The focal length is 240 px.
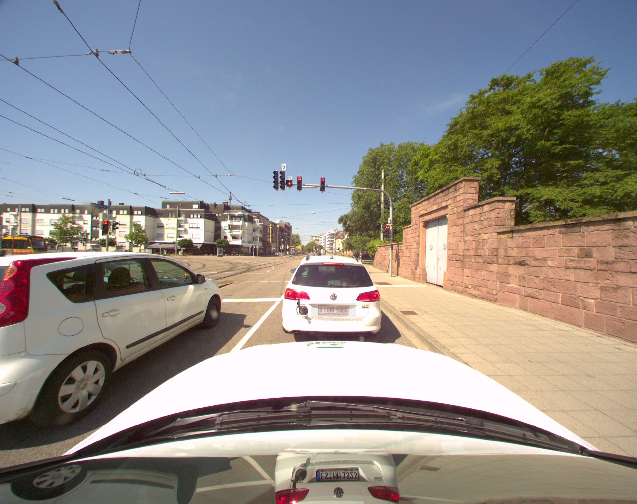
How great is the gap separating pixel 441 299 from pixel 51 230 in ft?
303

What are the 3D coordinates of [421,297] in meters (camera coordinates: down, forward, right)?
(1.44, 7.46, 3.08)

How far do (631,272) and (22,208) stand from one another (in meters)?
101

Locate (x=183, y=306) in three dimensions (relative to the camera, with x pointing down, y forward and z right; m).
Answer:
(0.88, 3.77, -2.21)

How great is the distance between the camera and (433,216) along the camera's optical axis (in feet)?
33.7

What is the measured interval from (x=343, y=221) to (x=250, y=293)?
66.3 ft

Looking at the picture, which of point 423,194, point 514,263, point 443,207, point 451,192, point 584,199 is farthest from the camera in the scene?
point 423,194

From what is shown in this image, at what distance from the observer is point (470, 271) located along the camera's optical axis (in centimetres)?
753

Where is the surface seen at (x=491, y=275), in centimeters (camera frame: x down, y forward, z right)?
(66, 656, 465)

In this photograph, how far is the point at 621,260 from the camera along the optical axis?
12.3ft

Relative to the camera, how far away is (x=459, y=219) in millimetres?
8158

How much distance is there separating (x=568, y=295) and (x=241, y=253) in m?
72.8

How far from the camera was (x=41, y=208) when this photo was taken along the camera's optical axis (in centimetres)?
6179

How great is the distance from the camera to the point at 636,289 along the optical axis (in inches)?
140

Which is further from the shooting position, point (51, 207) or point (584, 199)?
point (51, 207)

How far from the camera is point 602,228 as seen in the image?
399 cm

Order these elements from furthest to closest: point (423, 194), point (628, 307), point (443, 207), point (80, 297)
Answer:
point (423, 194)
point (443, 207)
point (628, 307)
point (80, 297)

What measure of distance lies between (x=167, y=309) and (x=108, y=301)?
898 millimetres

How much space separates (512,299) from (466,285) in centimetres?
182

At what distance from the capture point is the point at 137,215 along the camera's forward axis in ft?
203

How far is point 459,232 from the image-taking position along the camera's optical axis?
8.08 meters

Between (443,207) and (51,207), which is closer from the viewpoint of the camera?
(443,207)
